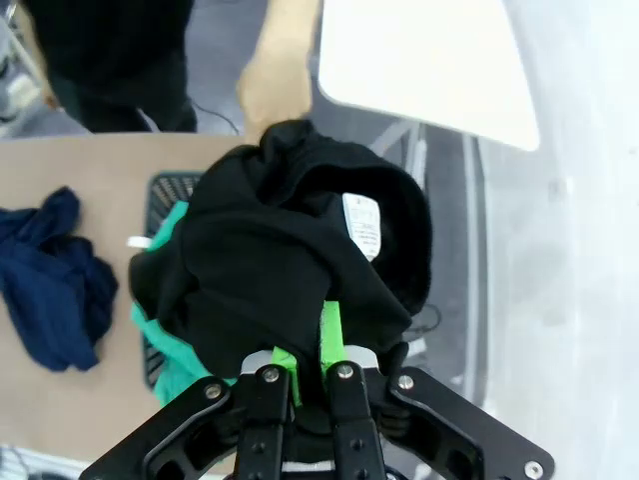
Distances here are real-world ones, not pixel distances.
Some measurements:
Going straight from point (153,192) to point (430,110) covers 58.9 centimetres.
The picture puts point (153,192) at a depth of 45.6 centimetres.
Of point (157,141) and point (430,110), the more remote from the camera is point (430,110).
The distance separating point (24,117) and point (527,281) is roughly 246.6 centimetres.
